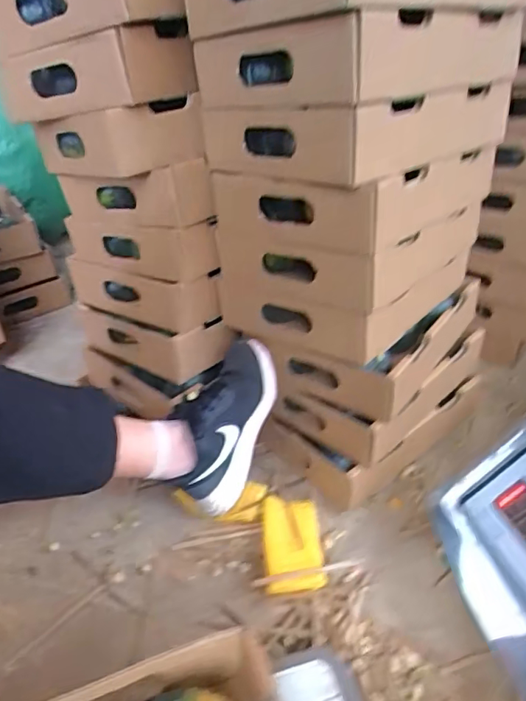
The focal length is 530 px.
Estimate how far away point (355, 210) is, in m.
0.62
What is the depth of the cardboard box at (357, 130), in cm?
61.3
